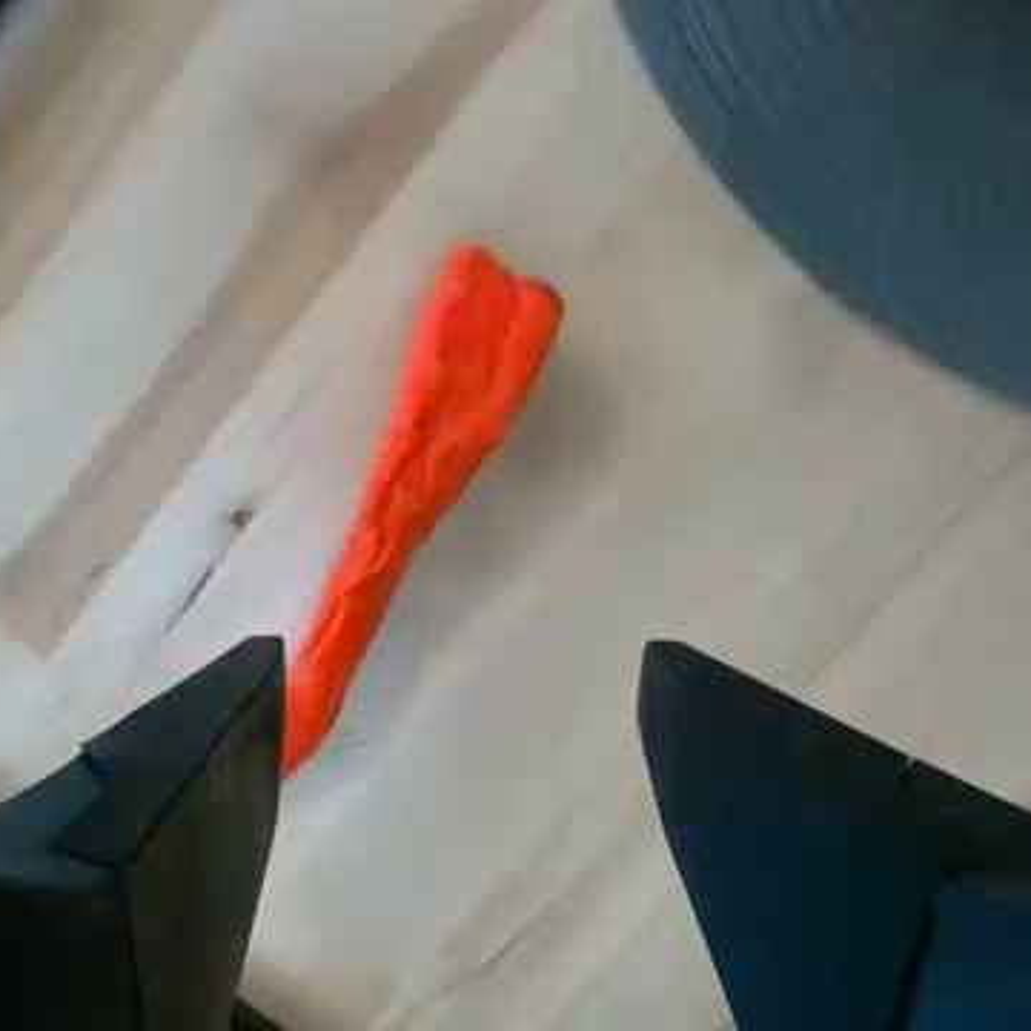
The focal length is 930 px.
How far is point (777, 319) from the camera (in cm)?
21.7
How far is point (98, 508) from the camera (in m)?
0.235
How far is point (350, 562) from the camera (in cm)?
21.4
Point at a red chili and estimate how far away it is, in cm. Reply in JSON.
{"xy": [419, 491], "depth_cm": 20.7}
